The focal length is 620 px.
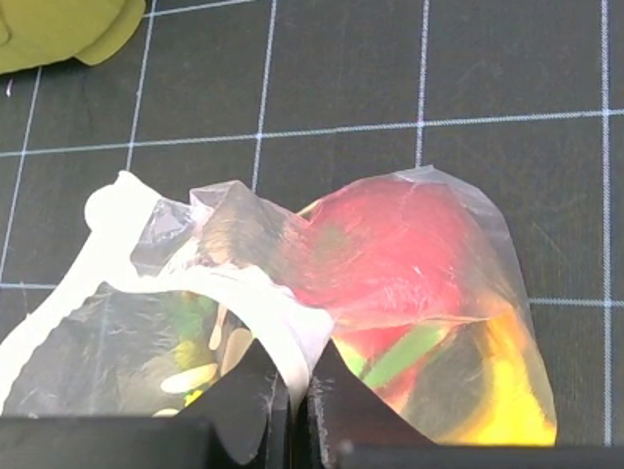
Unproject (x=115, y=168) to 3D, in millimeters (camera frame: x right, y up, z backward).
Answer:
(-145, 48, -453)

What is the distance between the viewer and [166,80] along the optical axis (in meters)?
0.458

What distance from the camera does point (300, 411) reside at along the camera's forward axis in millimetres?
96

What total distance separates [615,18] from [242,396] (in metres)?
0.356

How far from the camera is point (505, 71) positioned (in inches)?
14.64

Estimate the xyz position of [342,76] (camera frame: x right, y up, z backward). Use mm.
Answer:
(20, 104, -409)

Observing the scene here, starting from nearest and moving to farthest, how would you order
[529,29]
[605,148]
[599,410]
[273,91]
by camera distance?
[599,410]
[605,148]
[529,29]
[273,91]

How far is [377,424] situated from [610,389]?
272 mm

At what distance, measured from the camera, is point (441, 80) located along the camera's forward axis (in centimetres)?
38.4

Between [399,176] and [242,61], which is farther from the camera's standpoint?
[242,61]

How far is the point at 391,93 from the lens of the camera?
393 mm

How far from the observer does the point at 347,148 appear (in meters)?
0.394

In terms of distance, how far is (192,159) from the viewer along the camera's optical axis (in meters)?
0.432

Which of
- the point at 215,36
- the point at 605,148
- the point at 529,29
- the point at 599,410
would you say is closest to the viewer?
the point at 599,410

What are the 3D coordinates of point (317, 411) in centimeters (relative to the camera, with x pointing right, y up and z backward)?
(0.1, -2.5, -8.6)

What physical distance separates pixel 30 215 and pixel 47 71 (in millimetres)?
122

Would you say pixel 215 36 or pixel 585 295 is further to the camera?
pixel 215 36

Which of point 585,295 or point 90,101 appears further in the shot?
point 90,101

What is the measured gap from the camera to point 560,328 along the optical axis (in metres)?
0.324

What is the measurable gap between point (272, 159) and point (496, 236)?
153 millimetres

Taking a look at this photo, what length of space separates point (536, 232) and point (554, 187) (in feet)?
0.091

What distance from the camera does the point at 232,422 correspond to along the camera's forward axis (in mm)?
82

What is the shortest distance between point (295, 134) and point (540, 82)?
15.3 cm
